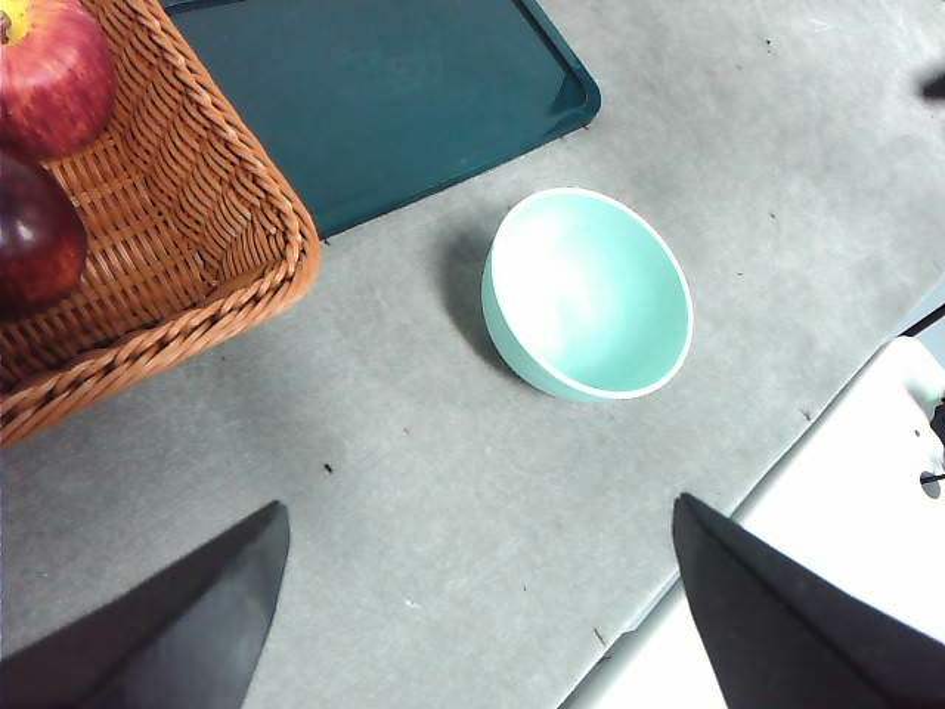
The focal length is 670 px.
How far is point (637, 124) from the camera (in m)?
0.494
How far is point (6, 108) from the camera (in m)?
0.254
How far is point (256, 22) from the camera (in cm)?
38.7
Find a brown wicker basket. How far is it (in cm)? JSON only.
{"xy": [204, 240], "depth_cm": 31.5}
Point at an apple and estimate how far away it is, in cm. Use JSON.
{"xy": [45, 242], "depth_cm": 24.6}
